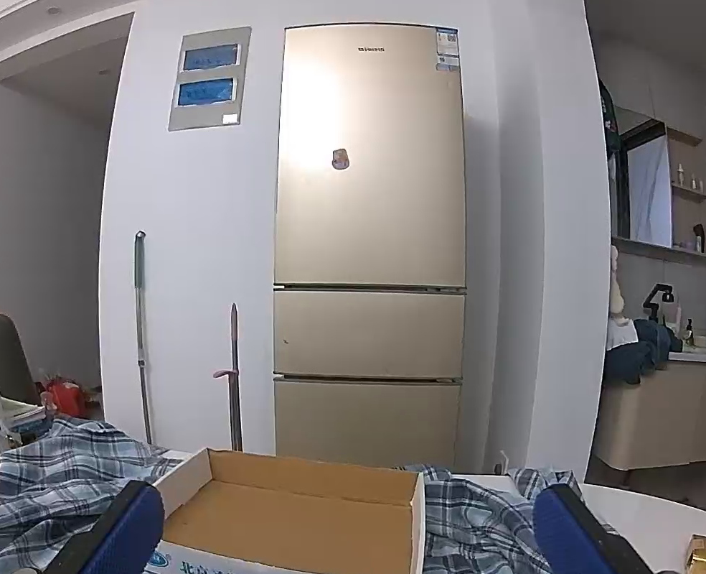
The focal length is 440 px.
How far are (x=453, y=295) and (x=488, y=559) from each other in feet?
2.980

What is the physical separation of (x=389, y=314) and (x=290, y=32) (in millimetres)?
926

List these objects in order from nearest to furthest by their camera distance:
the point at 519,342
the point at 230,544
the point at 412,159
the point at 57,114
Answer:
the point at 230,544
the point at 412,159
the point at 519,342
the point at 57,114

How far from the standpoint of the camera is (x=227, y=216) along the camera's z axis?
174.1 cm

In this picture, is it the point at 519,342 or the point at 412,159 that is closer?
the point at 412,159

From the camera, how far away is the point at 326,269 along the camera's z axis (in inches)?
47.22

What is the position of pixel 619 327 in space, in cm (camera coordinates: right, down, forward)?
(87.4, 10.2, 125.6)

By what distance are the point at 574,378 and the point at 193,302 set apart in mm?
1461

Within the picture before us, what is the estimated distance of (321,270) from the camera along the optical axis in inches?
47.24

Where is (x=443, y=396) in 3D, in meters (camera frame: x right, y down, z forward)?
(0.253, 0.298, 1.180)

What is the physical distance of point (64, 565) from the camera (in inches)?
2.30

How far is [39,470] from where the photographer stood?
0.378 m

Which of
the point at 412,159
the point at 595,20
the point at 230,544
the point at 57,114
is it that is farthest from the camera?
the point at 57,114

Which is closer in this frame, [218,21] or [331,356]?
[331,356]

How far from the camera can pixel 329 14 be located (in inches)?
68.43

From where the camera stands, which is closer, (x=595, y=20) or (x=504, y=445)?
(x=504, y=445)

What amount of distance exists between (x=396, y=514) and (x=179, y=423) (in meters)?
1.594

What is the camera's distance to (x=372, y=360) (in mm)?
1192

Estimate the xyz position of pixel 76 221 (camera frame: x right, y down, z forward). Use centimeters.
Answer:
(-230.1, -63.7, 317.3)

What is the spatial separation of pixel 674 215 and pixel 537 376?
1183 millimetres

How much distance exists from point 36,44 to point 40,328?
206.4 centimetres

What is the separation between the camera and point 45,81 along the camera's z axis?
2352mm

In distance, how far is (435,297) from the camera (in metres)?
1.186
